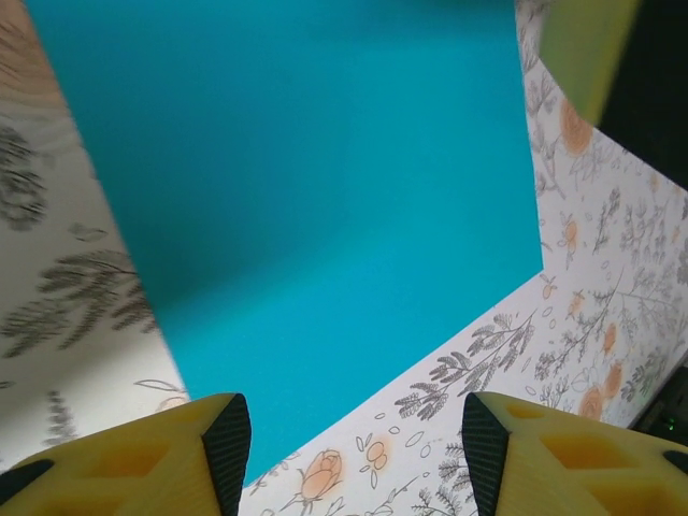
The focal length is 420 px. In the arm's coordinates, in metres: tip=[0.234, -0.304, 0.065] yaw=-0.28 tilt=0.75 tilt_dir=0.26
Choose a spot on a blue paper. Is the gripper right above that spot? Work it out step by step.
Blue paper: pixel (314, 166)
Spot straight below the gripper: (254, 355)
Offset right in the image ≈ 0.024 m
Offset up in the image ≈ 0.061 m
Image right, in the arm's axes = (cos(yaw), sin(yaw)) = (cos(-0.28), sin(-0.28)) = (0.961, -0.276)
Image up, in the arm's axes = (-sin(yaw), cos(yaw)) = (0.276, 0.961)
Move = offset right * image right + offset up * image up = 0.024 * (0.961, -0.276) + 0.061 * (0.276, 0.961) = (0.040, 0.052) m
Target = tip + move = (0.234, -0.304) + (0.040, 0.052) = (0.274, -0.252) m
Distance to move = sqrt(0.040^2 + 0.052^2) = 0.066 m
Lined up (within 0.02 m)? 0.066 >= 0.02, so no
